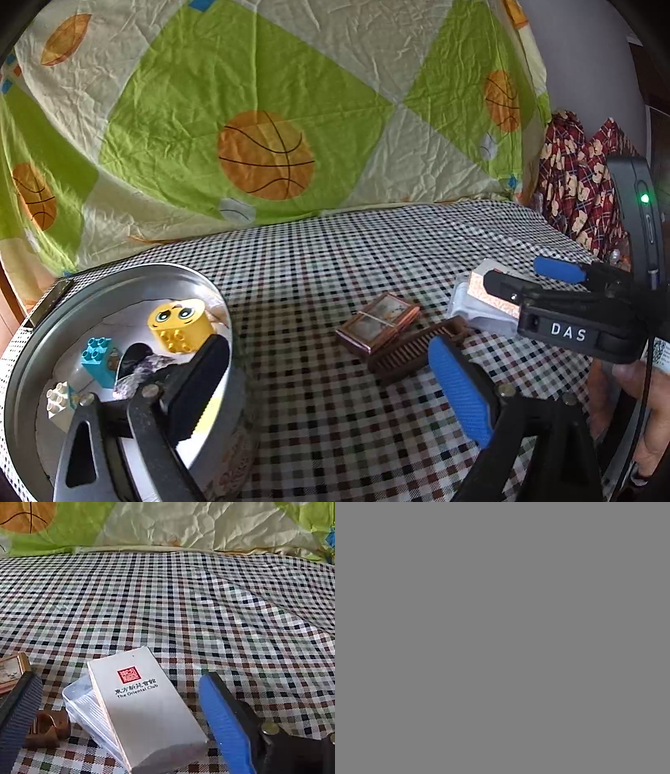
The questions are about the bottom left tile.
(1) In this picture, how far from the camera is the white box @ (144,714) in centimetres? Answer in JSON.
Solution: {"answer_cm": 12.6}
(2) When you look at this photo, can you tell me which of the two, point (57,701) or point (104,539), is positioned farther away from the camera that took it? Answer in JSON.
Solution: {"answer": "point (104,539)"}
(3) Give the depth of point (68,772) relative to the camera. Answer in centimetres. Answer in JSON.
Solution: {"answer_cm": 14.2}
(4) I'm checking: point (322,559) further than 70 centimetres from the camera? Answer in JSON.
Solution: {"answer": false}
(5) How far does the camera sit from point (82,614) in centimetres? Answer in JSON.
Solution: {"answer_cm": 27.7}
